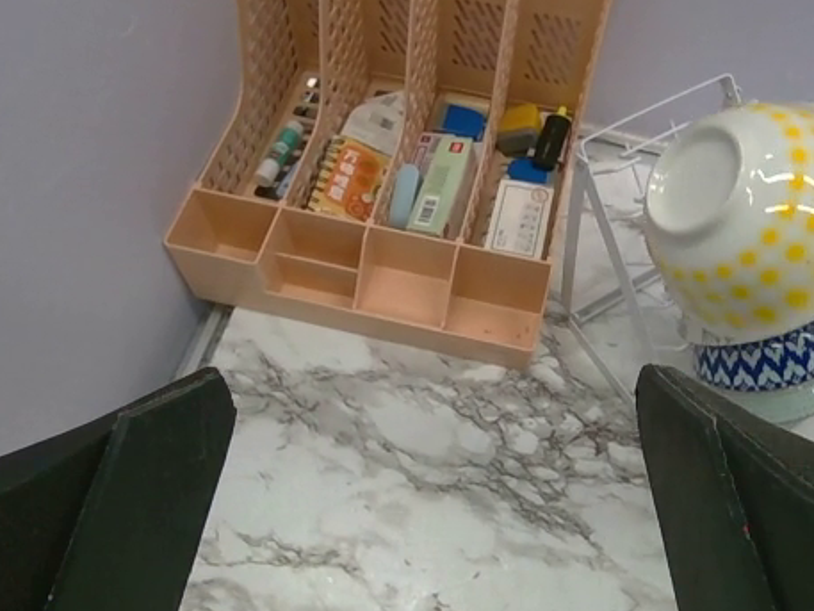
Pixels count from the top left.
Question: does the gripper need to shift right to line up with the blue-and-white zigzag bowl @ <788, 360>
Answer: Yes.

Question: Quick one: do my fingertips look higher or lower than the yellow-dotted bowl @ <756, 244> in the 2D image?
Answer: Lower.

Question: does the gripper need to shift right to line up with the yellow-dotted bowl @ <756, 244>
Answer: Yes.

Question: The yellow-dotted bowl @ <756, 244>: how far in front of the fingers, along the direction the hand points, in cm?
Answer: About 12.5 centimeters.

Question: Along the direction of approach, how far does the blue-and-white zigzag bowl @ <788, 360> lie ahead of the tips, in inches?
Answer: About 7.8 inches.

